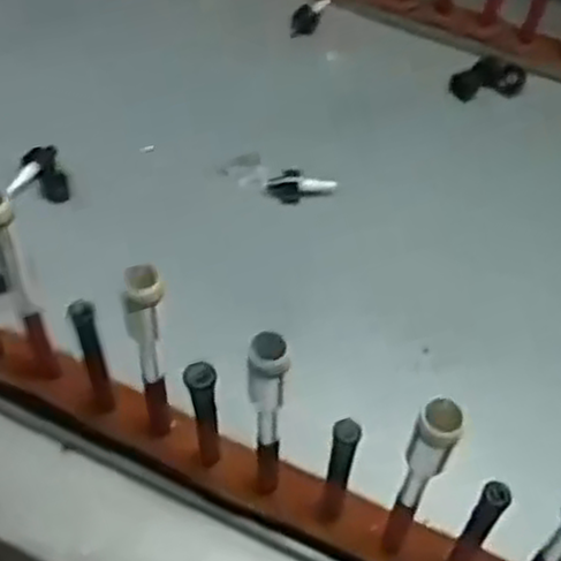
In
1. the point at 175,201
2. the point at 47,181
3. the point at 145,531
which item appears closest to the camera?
the point at 145,531

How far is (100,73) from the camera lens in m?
1.038

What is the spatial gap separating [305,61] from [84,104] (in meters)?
0.268

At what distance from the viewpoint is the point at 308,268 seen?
0.972 metres

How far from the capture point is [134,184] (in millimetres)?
991

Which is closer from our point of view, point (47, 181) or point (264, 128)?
point (47, 181)

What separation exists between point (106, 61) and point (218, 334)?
0.364 meters

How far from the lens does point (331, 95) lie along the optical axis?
0.995 meters

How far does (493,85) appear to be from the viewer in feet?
3.336

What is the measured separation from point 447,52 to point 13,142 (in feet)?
1.727

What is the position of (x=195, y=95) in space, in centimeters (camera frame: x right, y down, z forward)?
(-10.1, -22.0, 101.3)

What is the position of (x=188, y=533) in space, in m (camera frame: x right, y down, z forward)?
(-0.072, 0.199, 0.667)

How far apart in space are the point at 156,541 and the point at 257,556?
0.080 m

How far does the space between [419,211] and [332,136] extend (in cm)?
13.6

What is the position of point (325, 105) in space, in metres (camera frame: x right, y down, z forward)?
(0.052, -0.204, 0.992)

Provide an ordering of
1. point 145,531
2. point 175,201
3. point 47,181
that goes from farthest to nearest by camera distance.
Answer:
point 175,201, point 47,181, point 145,531

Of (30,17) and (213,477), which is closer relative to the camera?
(213,477)

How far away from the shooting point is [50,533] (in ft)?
2.172

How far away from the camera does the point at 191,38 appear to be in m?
1.050

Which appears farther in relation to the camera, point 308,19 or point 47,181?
point 308,19

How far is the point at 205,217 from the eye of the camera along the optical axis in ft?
3.235

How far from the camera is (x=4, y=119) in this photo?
1.007 m

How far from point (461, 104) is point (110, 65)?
1.401ft
